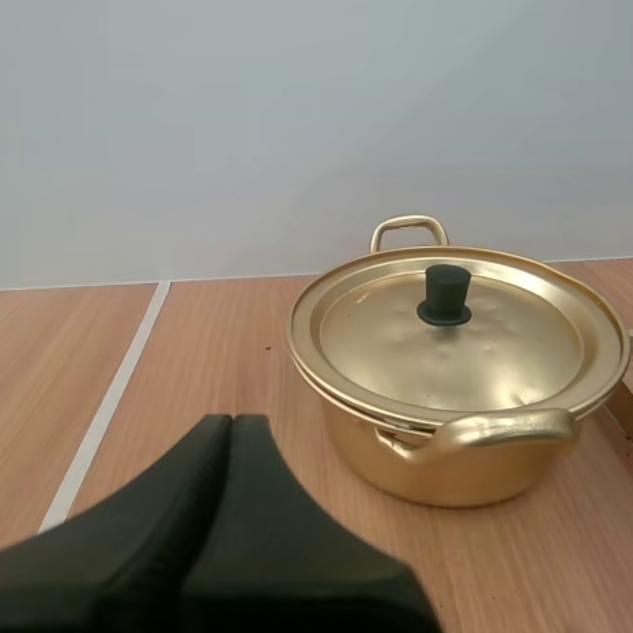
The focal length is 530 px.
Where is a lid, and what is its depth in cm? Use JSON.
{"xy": [425, 336], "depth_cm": 26.5}
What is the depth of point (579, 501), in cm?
26.3
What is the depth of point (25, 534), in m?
0.268
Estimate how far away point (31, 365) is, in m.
0.404
